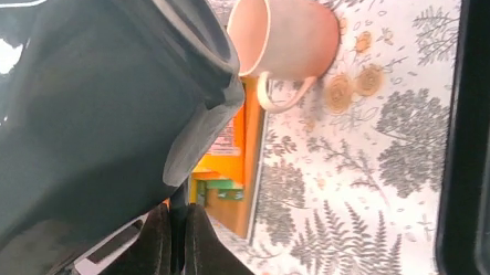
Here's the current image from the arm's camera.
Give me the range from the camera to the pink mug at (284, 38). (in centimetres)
41.0
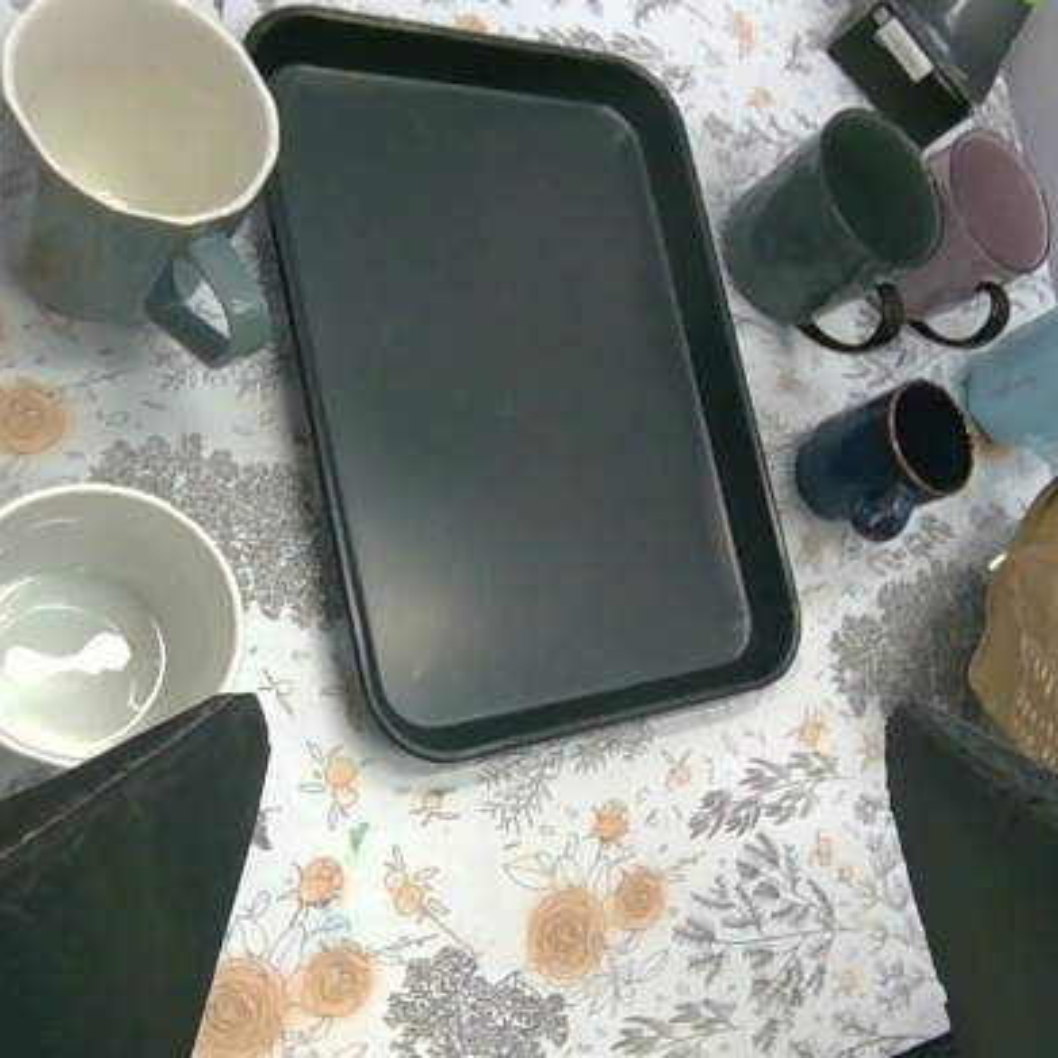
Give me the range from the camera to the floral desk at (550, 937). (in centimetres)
47.2
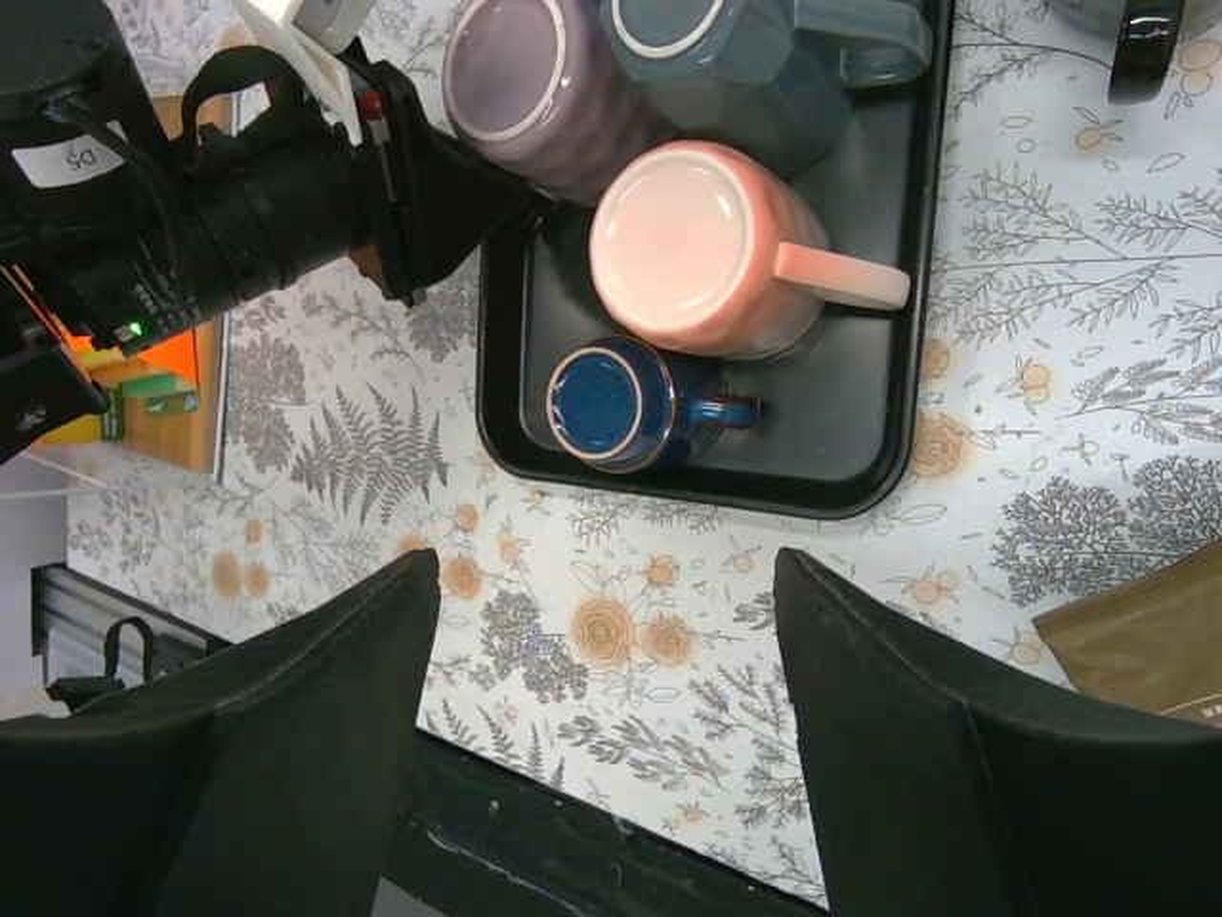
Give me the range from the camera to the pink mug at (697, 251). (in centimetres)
29.3
